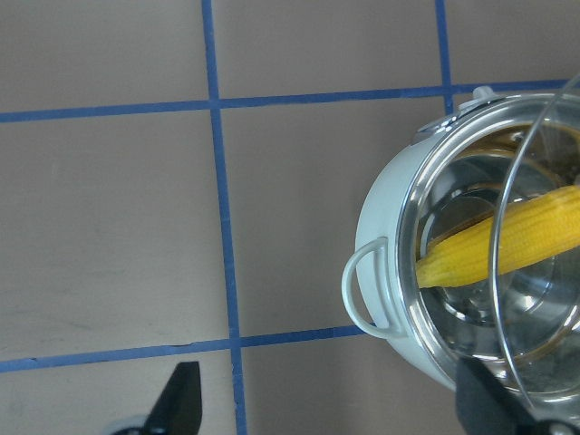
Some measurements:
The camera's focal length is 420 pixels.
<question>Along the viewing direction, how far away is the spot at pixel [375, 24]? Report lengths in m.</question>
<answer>approx. 0.439 m</answer>
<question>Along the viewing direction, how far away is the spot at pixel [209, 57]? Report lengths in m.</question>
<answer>approx. 0.425 m</answer>
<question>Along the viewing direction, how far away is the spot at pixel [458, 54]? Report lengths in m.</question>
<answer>approx. 0.444 m</answer>
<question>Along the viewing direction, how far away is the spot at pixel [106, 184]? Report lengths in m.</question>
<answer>approx. 0.409 m</answer>
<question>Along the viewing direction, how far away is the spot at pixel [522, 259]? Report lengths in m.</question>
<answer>approx. 0.344 m</answer>
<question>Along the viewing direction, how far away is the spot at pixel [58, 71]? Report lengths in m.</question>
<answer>approx. 0.412 m</answer>
